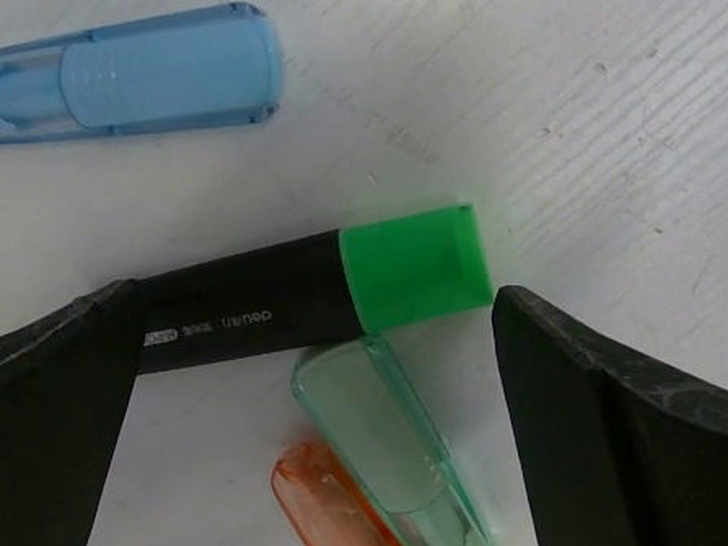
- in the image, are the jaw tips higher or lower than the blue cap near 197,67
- The jaw tips are lower in the image.
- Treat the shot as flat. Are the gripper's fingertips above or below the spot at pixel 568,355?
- The gripper's fingertips appear above the spot at pixel 568,355 in the shot.
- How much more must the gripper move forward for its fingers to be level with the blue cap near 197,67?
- Roughly 3.4 cm.
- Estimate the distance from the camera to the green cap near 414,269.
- Its depth is about 14.6 cm.
